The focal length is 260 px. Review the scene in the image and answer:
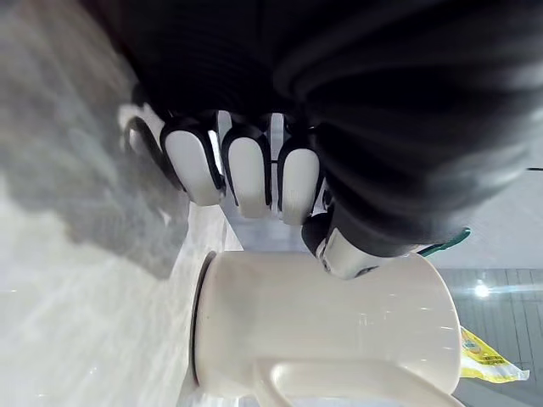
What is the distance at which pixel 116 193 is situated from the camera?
0.077 metres

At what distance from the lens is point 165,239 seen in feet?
0.360

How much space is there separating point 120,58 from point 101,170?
0.033 metres

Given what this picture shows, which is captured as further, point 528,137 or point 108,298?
point 108,298

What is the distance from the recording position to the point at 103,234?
0.237 ft

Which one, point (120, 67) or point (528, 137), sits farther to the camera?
point (120, 67)

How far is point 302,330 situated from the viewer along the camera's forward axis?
5.74 inches

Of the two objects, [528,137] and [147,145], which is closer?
[528,137]

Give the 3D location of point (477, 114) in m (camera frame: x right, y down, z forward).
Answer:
(0.039, -0.020, 0.050)

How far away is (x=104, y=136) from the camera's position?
0.071 metres

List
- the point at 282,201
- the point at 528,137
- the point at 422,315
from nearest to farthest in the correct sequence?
the point at 528,137
the point at 282,201
the point at 422,315

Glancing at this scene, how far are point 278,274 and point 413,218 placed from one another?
10.7 centimetres

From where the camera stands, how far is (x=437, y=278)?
0.512ft

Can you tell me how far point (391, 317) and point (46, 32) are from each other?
174mm

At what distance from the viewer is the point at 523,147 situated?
0.182 ft

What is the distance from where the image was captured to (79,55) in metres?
0.060

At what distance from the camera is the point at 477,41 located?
0.143 feet

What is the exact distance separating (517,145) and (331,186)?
0.042 meters

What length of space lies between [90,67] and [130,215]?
0.139 feet

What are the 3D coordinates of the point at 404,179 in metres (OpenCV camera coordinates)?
(0.031, -0.009, 0.064)

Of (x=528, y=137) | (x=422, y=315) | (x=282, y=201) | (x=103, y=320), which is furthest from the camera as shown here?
(x=422, y=315)

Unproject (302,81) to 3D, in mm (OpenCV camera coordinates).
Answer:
(6, -31, 61)
